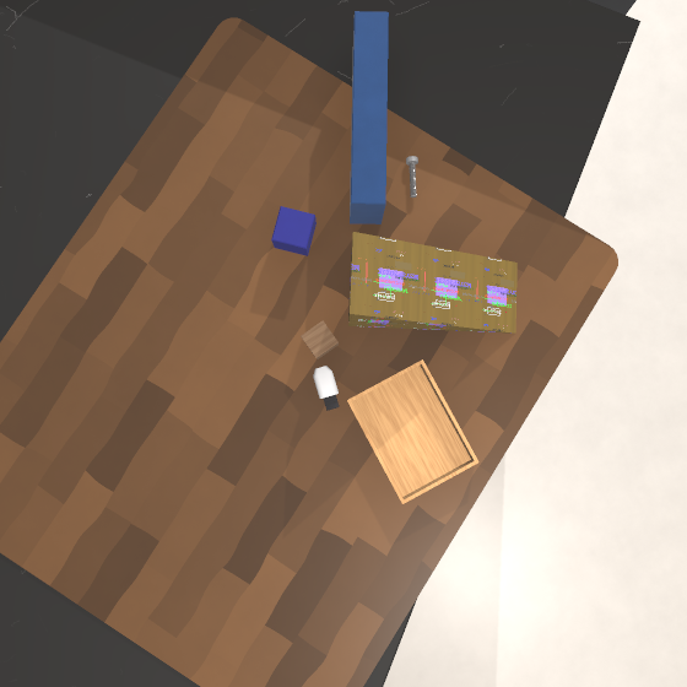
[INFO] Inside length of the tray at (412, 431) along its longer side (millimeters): 98 millimeters
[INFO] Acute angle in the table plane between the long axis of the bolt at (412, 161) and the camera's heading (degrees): 6 deg
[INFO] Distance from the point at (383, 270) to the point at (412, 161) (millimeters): 135 millimeters
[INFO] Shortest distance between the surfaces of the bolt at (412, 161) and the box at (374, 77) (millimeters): 22 millimeters
